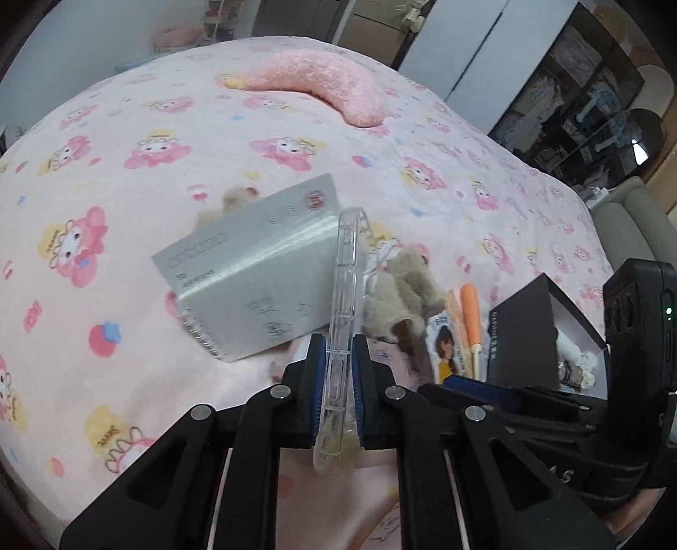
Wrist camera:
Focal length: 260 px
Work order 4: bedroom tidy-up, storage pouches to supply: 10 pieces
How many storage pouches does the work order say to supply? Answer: The work order says to supply 10 pieces.
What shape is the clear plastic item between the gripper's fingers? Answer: It is long and narrow.
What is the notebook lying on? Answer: A bed
Estimate the distance between the camera and the surface at [155, 370]. Answer in m. Round it. Answer in JSON. Answer: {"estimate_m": 0.15}
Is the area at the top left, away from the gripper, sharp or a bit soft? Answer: A bit soft
